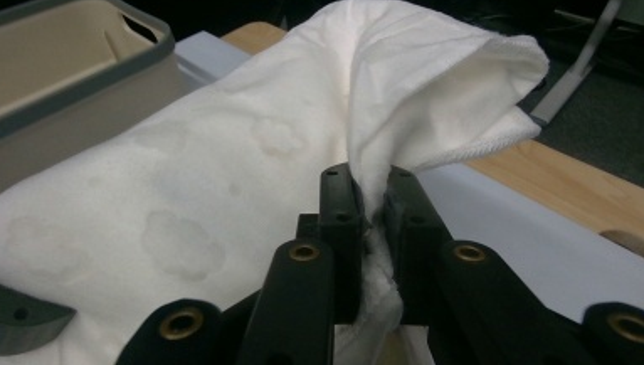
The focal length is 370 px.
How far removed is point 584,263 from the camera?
0.268 metres

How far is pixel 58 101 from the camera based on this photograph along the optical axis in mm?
285

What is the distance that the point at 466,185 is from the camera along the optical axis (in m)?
0.319

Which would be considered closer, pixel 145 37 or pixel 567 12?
pixel 145 37

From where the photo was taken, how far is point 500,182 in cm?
34.8

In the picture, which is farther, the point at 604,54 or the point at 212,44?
the point at 604,54

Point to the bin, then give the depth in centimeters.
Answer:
(66, 68), 43.9 centimeters

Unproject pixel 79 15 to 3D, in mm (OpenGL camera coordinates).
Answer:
(-281, 194, -423)

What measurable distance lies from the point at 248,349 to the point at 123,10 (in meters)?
0.453

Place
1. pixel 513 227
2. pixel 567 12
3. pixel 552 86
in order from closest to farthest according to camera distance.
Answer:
pixel 513 227
pixel 552 86
pixel 567 12

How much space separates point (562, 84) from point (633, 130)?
0.280 m

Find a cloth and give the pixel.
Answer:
(226, 194)

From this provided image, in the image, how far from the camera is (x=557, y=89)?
4.403ft

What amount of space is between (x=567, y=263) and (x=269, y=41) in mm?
456

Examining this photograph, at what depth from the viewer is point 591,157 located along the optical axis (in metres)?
1.164

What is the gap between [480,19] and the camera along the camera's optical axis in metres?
1.753

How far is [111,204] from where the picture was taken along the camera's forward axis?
84 mm

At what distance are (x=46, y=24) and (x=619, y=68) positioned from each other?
1863 millimetres

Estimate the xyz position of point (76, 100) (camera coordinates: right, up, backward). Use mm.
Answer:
(-197, 66, -294)
